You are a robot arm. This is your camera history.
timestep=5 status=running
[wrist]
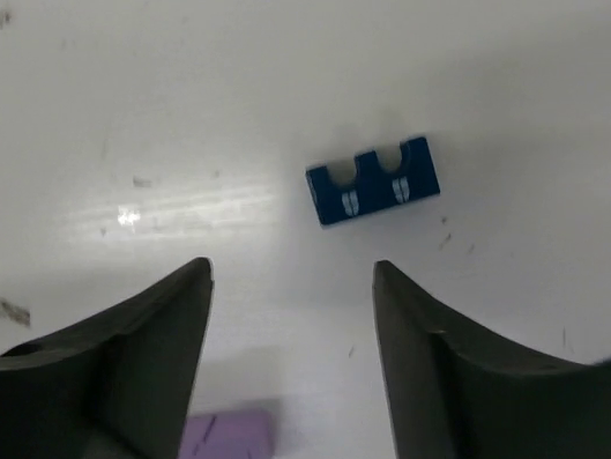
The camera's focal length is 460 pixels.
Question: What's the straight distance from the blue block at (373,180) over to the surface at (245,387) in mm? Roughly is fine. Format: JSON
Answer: {"estimate_mm": 142}

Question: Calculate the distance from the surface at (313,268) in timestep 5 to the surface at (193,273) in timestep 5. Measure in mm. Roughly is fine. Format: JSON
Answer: {"estimate_mm": 129}

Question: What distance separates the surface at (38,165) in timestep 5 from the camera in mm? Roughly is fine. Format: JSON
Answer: {"estimate_mm": 257}

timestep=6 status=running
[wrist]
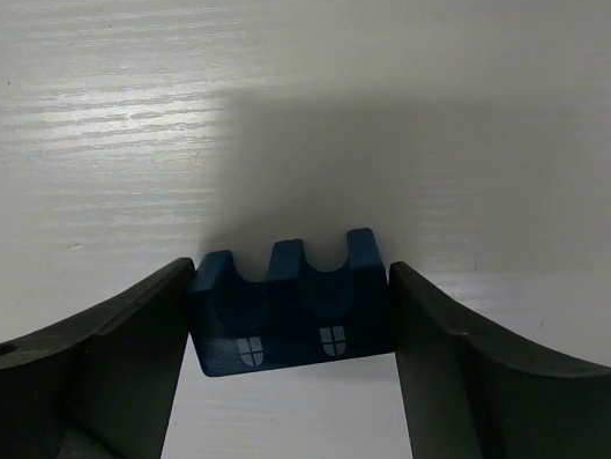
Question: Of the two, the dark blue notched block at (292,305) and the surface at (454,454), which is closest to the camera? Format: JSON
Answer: {"estimate": "surface at (454,454)"}

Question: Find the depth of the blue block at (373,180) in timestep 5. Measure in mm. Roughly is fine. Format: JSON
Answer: {"estimate_mm": 214}

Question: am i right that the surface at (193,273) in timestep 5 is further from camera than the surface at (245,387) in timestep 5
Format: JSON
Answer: {"estimate": false}

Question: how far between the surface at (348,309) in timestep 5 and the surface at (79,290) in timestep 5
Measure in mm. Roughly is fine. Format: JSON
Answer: {"estimate_mm": 157}

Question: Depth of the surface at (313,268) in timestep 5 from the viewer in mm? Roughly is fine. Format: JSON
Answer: {"estimate_mm": 252}

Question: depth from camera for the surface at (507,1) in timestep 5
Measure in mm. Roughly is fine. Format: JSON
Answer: {"estimate_mm": 223}

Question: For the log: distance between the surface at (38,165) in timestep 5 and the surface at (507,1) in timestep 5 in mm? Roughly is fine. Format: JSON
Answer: {"estimate_mm": 269}

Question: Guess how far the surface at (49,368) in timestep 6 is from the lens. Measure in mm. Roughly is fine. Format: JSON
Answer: {"estimate_mm": 67}

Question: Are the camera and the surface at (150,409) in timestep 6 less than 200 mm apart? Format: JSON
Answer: {"estimate": true}

